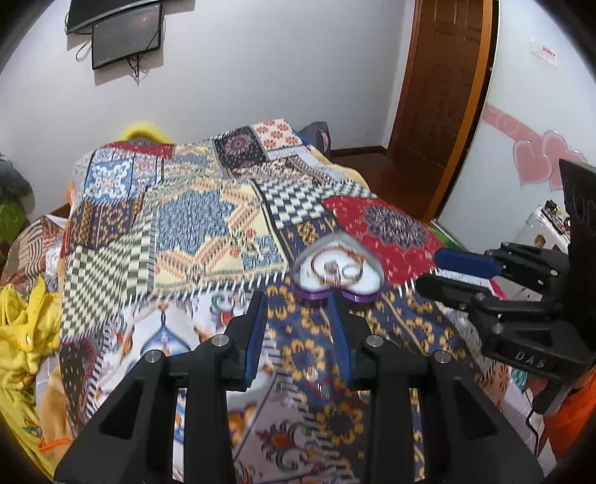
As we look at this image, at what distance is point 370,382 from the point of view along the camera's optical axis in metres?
0.064

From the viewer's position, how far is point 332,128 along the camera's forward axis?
1.668 meters

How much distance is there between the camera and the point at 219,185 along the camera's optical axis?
36.8 cm

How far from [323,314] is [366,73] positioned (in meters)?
1.919

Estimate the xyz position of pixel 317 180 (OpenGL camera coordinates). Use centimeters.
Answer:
(4.3, 13.8, -51.6)

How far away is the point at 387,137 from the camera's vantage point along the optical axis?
77.83 inches

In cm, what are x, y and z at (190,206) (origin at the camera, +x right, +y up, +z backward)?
(-16.5, 5.1, -32.1)

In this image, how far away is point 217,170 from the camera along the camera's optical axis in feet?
1.844

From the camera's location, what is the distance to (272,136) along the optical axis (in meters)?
0.690

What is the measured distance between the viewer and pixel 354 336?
8.3cm

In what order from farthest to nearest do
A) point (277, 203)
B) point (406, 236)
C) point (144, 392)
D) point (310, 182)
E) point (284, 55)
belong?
1. point (284, 55)
2. point (310, 182)
3. point (277, 203)
4. point (406, 236)
5. point (144, 392)

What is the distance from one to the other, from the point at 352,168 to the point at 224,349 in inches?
75.40

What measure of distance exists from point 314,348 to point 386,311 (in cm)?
8.9

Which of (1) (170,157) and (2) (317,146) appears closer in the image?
(1) (170,157)

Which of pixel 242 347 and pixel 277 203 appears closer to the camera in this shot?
pixel 242 347

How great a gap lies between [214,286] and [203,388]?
7.79 inches

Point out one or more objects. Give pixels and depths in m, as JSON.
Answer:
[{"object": "heart-shaped purple-rimmed jewelry box", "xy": [337, 269], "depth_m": 0.250}, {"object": "patchwork bedspread", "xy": [194, 220], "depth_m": 0.304}, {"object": "wooden door", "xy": [443, 89], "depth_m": 1.231}]

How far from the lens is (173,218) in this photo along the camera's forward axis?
11.94 inches
